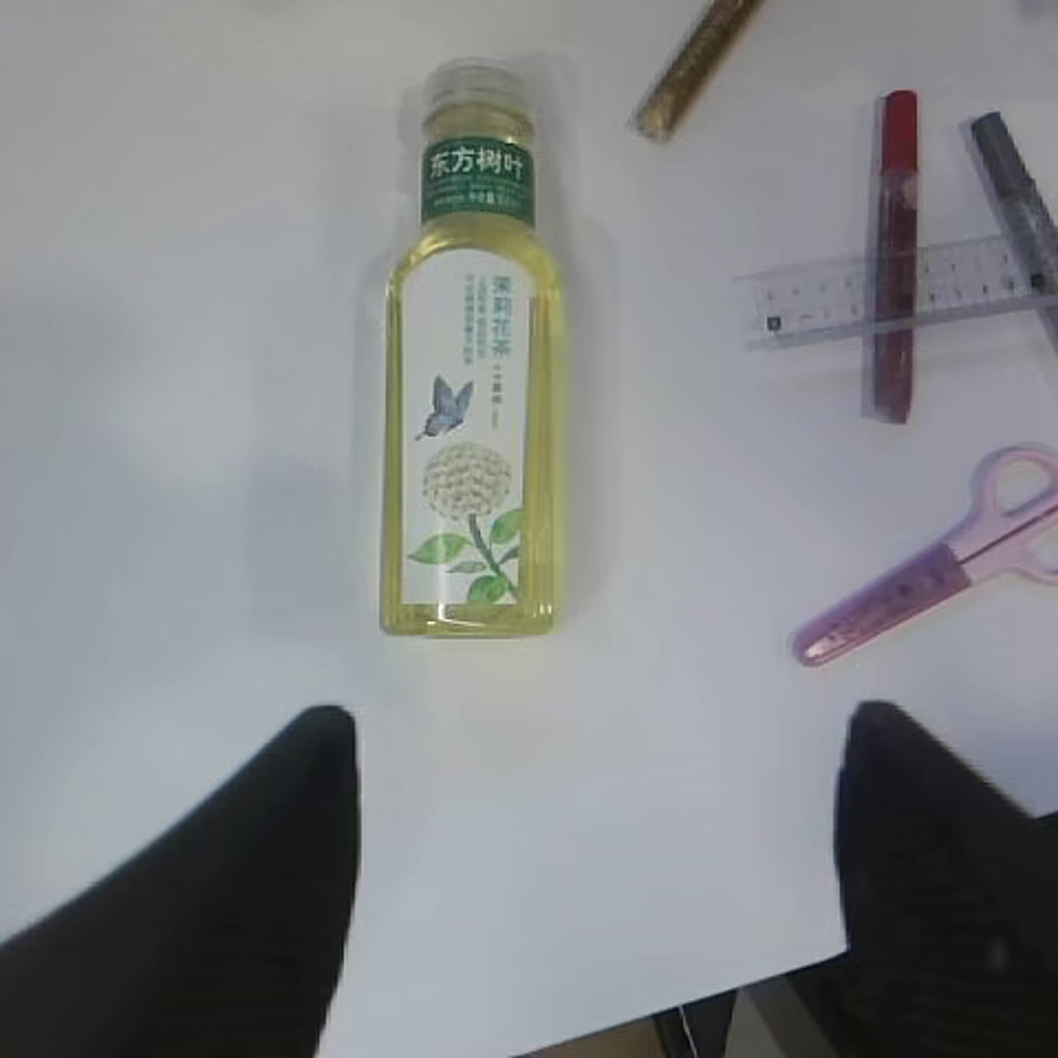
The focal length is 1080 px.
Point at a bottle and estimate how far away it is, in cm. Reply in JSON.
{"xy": [472, 375], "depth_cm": 35.5}
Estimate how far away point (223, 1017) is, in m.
0.081
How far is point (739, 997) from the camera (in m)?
0.911
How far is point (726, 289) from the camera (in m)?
0.423
